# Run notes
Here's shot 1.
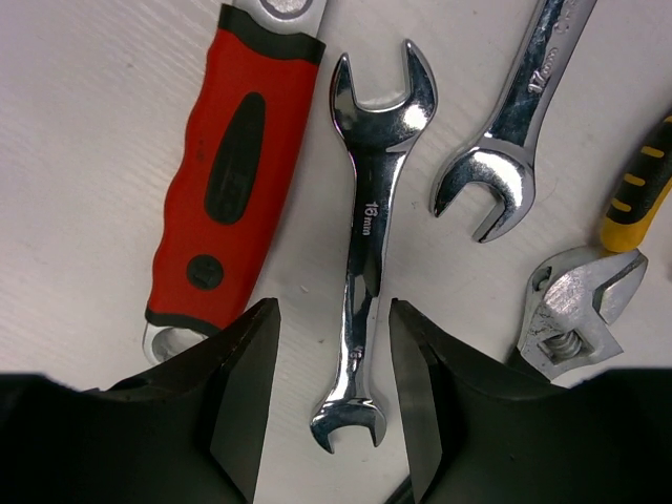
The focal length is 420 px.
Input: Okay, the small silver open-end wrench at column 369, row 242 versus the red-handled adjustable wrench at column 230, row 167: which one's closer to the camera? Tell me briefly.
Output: The red-handled adjustable wrench, by the look of it.
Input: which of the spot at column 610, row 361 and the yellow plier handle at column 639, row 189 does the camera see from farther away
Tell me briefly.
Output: That would be the spot at column 610, row 361.
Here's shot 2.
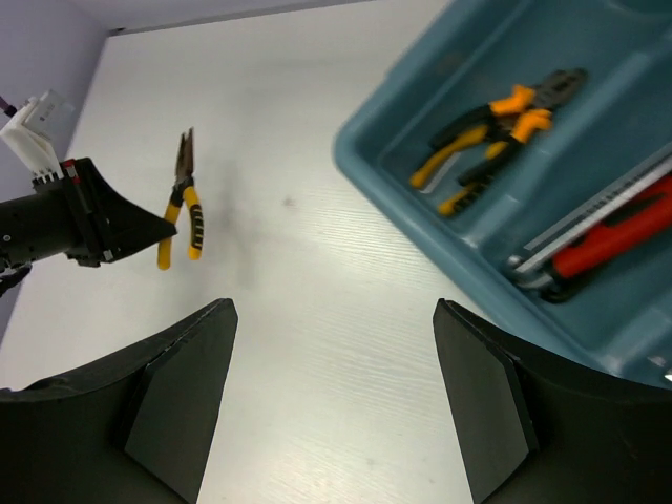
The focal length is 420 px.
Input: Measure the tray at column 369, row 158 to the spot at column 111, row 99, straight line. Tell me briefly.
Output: ~55.1 centimetres
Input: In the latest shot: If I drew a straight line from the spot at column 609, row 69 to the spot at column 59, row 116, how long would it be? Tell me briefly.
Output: I get 46.8 centimetres.
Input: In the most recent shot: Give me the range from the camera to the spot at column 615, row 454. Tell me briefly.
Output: Somewhere near 5.5 centimetres.
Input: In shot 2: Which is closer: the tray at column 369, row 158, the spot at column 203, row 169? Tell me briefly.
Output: the tray at column 369, row 158
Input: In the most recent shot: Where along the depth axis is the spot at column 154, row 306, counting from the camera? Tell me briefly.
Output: 52.5 centimetres from the camera.
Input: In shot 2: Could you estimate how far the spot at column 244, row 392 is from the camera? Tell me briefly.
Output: The depth is 43.7 centimetres.
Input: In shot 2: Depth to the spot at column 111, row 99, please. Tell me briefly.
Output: 68.3 centimetres.
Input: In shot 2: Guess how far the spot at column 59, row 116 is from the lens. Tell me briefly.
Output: Depth: 35.2 centimetres.
